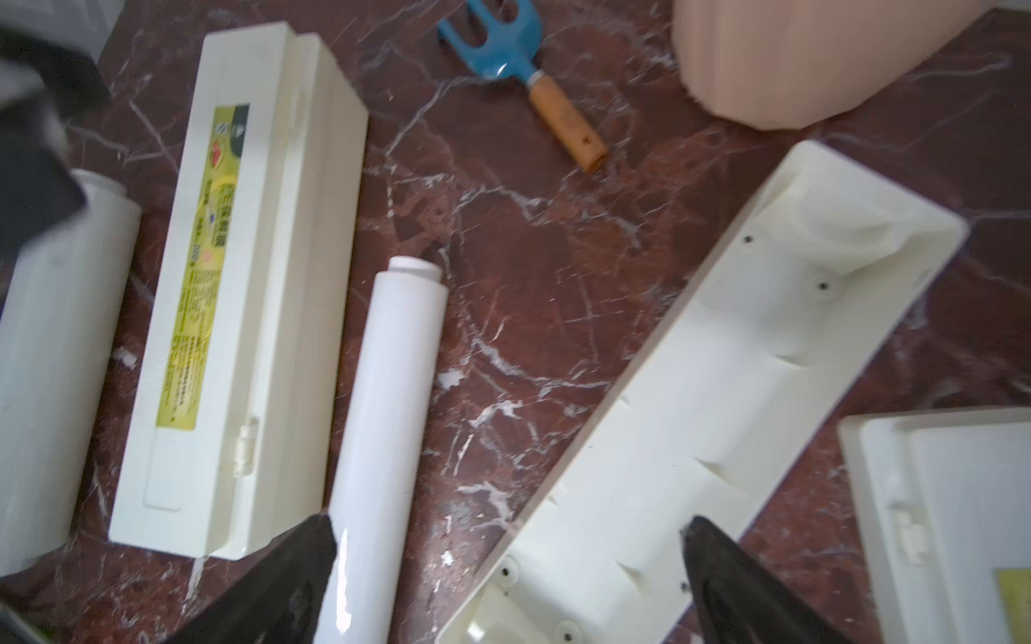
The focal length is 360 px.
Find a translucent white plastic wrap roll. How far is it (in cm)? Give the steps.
Location: (374, 484)
Edge pixels: (341, 446), (418, 460)
Apparent size = √((418 − 341)² + (460 − 446)²) = 78 px
Actual size ≈ 5.3 cm
Depth = focal length × actual size / apparent size = 360 × 5.3 / 78 = 24.5 cm
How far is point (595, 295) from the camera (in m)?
0.279
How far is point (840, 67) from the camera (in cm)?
20.3
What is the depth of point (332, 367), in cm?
30.1
